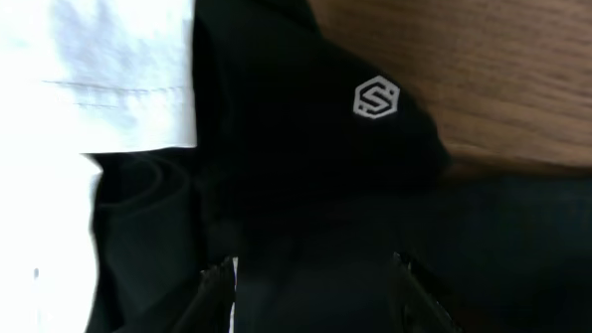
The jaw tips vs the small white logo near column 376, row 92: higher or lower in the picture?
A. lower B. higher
A.
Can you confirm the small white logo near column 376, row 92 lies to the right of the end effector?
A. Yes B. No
A.
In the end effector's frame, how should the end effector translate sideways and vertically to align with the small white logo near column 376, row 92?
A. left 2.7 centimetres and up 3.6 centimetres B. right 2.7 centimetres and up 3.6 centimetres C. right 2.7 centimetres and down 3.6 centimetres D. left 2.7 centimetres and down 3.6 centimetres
B.
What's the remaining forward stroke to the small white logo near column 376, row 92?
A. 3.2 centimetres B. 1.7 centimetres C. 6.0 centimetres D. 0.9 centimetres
C.
